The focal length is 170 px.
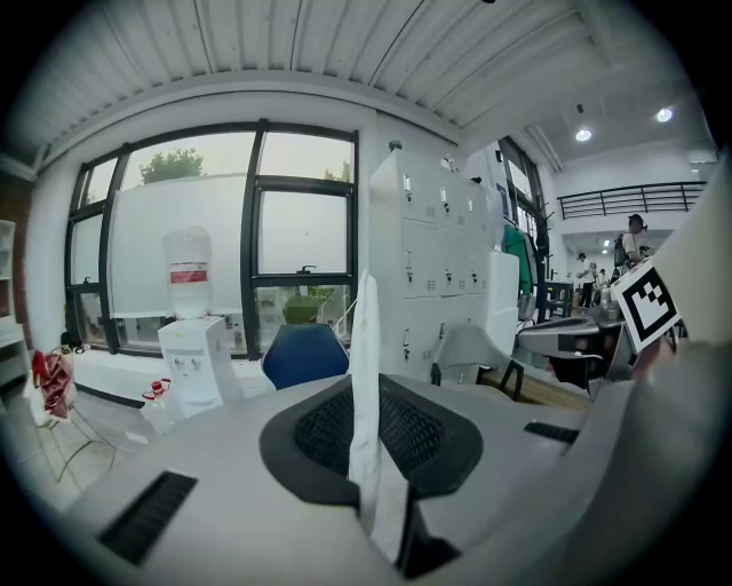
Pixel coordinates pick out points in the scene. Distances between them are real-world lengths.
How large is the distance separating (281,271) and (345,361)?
992 millimetres

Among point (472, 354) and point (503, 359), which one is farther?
point (472, 354)

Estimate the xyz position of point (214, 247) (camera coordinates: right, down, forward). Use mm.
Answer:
(-1295, -350, 1200)

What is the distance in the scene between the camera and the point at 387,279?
43.44 inches

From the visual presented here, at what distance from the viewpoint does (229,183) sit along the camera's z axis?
1.190 m

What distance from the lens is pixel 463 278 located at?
3.888 ft

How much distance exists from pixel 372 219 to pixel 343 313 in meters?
0.955

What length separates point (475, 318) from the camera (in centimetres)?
128.4

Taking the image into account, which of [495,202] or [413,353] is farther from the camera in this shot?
[495,202]

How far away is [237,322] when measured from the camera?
4.418 feet

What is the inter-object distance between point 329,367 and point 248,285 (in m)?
0.967

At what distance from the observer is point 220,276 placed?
1.246m

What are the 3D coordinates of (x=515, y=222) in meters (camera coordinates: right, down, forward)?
(3.022, -1.328, 2.734)

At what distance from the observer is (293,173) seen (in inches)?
55.28

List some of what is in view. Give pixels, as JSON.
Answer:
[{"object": "distant people", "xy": [633, 235]}]

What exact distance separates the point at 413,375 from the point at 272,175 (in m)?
1.994

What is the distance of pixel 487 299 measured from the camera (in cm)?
133.9

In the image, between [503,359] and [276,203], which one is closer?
[503,359]
